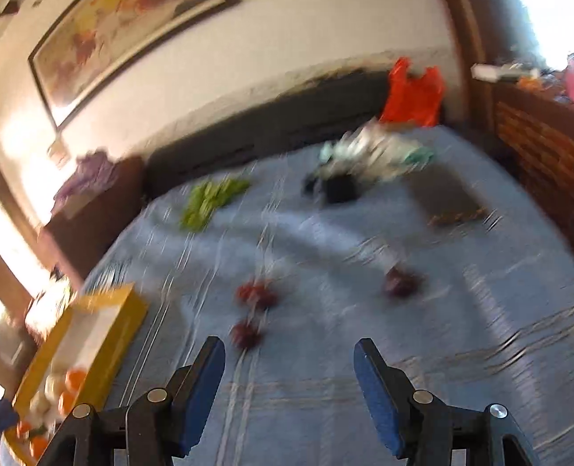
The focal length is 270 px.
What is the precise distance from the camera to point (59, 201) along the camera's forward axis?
123.1cm

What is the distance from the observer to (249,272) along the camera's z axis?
33.5 cm

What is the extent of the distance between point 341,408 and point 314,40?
1.73m

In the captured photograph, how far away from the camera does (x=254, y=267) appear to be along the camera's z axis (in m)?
0.34

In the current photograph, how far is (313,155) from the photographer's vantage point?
600 millimetres

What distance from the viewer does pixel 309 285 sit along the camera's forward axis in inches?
11.00

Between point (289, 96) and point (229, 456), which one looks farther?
point (289, 96)

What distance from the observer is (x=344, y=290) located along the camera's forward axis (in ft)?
0.85

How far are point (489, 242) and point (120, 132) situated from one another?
2279 millimetres

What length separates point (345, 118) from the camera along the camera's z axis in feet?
4.41

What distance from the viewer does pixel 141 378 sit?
9.66 inches

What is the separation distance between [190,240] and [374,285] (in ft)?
1.10

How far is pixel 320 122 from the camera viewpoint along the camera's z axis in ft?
4.52

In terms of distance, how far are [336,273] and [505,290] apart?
174 millimetres

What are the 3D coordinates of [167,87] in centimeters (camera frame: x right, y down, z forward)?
(-80.2, -102.1, 154.5)

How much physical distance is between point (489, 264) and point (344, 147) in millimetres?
277

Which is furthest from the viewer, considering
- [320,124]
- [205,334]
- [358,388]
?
[320,124]

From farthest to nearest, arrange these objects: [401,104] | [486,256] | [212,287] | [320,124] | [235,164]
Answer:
[235,164], [320,124], [401,104], [212,287], [486,256]

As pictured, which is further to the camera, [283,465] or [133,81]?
[133,81]

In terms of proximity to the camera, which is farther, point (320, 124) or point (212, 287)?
point (320, 124)

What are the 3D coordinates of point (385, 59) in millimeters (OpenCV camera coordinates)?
(569, -1060, 1305)

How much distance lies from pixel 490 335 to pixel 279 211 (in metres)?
0.33

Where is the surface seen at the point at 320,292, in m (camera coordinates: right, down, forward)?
(0.033, 0.059, 0.267)
